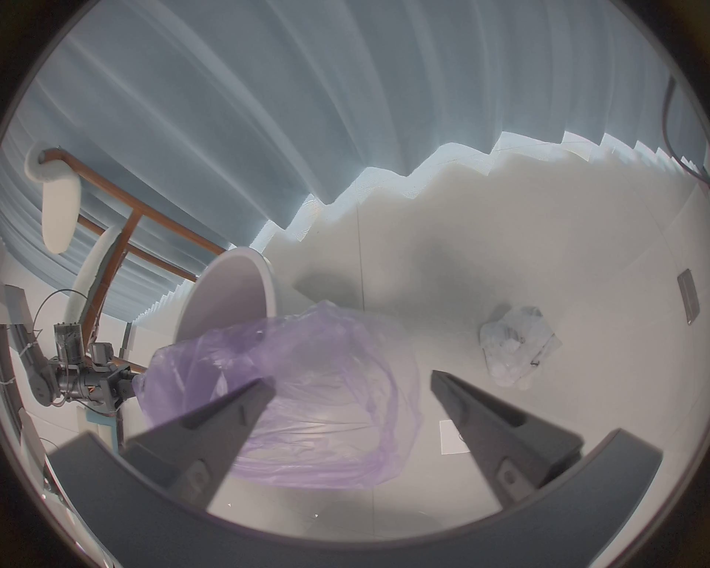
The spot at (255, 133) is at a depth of 34.0 cm.
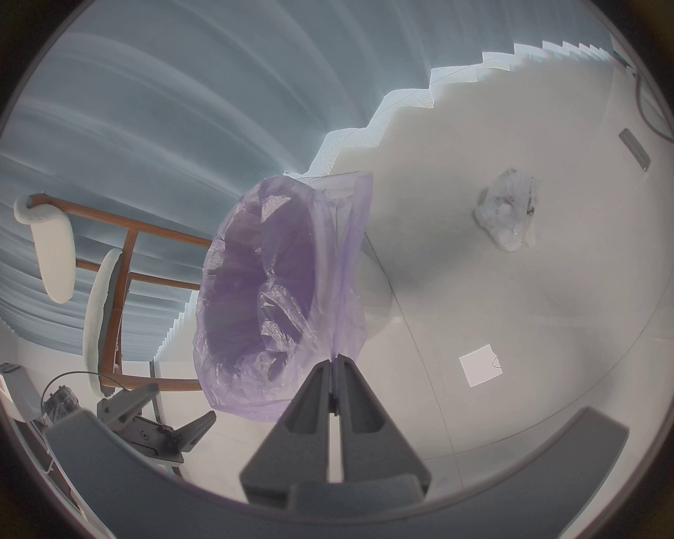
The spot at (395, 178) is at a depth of 36.5 cm.
